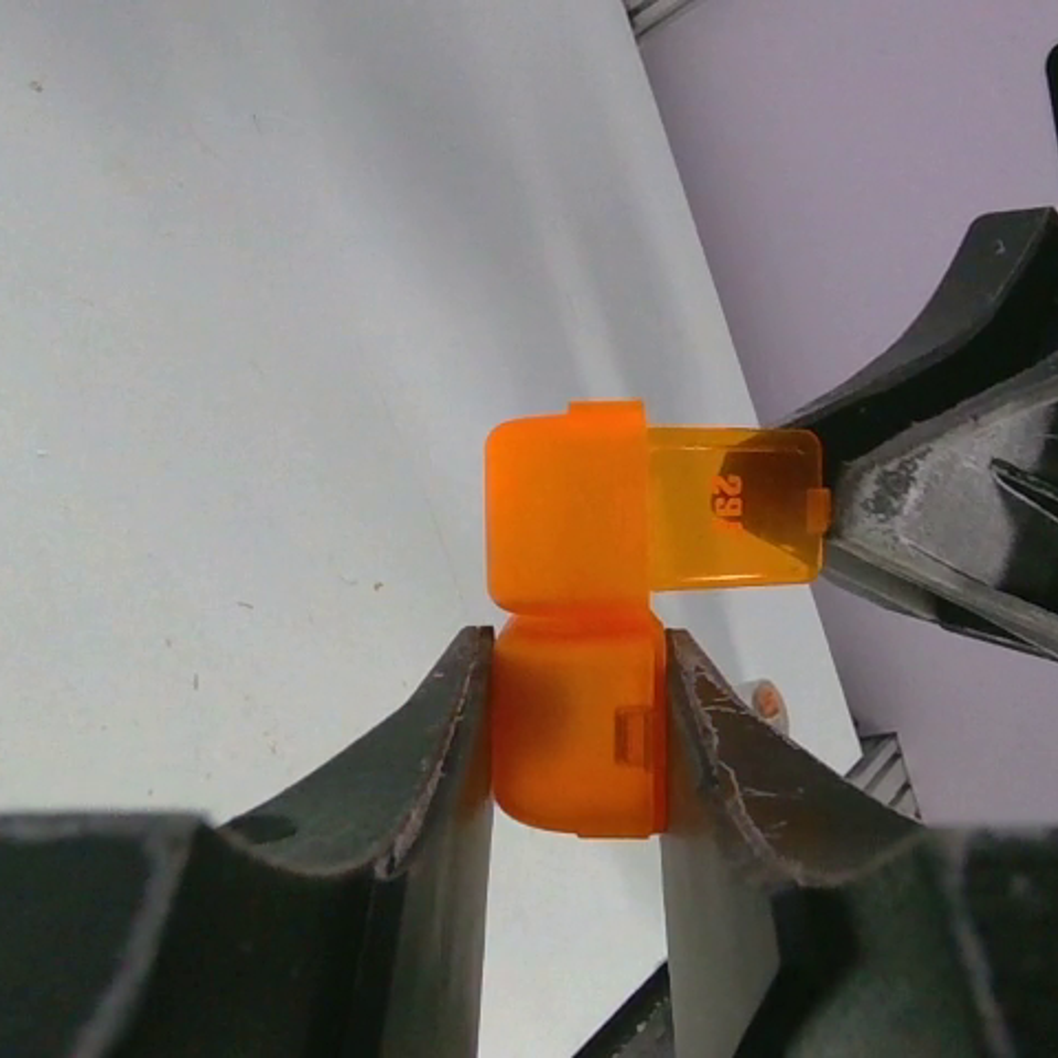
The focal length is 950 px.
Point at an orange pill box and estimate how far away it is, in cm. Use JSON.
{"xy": [638, 508], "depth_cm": 12.3}
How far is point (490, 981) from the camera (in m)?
0.420
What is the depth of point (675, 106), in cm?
92.0
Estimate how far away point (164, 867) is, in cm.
3.6
